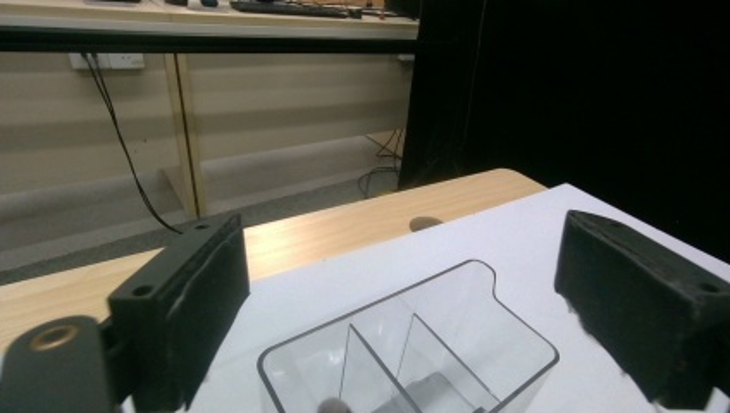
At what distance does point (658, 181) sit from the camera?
2.963 ft

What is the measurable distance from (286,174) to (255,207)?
25.0 centimetres

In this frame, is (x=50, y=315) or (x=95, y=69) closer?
(x=50, y=315)

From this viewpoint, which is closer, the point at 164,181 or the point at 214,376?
the point at 214,376

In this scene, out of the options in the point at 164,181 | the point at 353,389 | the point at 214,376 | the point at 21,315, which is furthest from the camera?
the point at 164,181

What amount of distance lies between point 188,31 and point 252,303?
78.2 centimetres

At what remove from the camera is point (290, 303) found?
292 millimetres

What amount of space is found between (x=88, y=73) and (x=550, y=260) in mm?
1234

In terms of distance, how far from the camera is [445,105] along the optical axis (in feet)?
4.475

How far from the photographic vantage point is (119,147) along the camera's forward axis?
3.818 ft

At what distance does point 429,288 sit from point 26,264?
1.517 meters

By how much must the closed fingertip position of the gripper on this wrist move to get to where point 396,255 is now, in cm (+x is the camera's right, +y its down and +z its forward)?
(2.0, 4.0, 24.6)

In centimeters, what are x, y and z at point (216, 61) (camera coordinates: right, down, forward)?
(-49.7, -48.2, 123.1)

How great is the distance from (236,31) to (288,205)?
34.36 inches

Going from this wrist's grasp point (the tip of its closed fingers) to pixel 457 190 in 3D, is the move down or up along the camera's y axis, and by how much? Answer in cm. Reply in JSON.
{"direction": "up", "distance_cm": 3.1}

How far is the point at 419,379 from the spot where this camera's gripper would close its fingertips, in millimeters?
115

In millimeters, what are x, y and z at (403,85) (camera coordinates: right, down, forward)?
(177, -570, 1752)

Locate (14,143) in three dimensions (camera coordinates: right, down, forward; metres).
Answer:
(-0.956, -0.171, 1.010)

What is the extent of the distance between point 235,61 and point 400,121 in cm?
86.0

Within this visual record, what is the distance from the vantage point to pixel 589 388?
26.0cm

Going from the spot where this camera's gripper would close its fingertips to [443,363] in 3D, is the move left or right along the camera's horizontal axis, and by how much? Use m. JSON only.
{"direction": "right", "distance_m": 0.027}

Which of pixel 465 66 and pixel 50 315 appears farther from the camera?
pixel 465 66

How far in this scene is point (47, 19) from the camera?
0.755m

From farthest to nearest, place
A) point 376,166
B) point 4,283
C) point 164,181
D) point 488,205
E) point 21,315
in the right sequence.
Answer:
point 376,166 → point 164,181 → point 4,283 → point 488,205 → point 21,315

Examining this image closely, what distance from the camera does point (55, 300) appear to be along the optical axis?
296 mm

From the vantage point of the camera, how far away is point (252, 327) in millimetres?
268

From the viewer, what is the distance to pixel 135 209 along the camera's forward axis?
1.442m
